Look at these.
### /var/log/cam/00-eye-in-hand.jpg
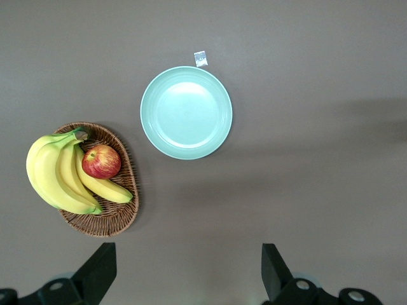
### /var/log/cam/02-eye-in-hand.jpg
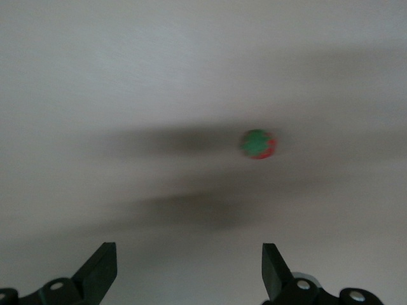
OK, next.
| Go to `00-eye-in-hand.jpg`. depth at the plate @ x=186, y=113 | 54 cm |
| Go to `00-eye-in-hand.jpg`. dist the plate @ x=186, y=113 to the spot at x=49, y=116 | 32 cm |
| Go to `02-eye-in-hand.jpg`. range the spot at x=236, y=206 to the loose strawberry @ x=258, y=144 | 8 cm |
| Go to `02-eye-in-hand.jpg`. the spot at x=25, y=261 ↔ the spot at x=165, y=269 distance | 15 cm |
